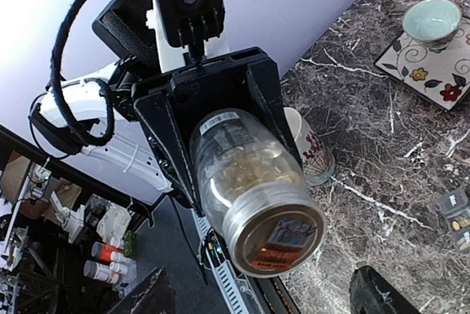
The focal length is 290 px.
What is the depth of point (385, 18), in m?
0.62
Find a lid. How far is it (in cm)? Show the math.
Location: (274, 224)
Endpoints: (229, 253), (315, 202)
Size in pixels = sqrt((315 - 229)^2 + (253 - 202)^2) = 100 px
Actual size ≈ 3.6 cm
Distance from the camera = focal length * actual size / size in pixels = 290 * 3.6 / 100 = 10.4 cm
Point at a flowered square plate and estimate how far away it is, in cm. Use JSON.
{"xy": [442, 76], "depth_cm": 44.2}
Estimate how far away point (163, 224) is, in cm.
76.6
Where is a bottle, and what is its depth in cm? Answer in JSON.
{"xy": [257, 203], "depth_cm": 9.9}
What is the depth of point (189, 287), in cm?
58.3
